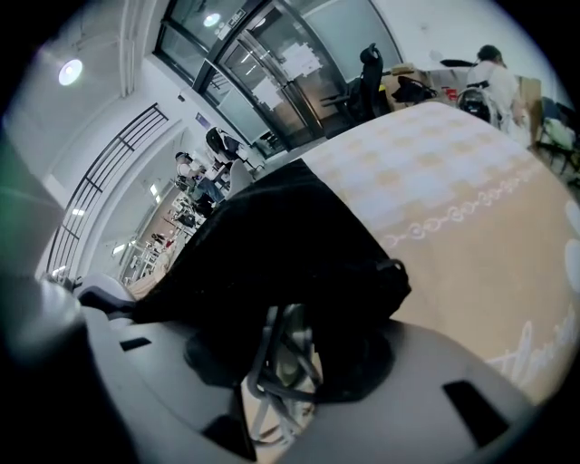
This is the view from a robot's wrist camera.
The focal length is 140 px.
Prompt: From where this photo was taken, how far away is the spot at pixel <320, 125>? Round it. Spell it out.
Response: seven feet

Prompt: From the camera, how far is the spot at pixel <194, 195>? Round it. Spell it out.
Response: nine feet

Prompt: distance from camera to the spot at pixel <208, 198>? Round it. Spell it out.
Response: ten feet

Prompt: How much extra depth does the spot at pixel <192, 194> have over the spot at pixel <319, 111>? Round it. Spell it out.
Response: three feet

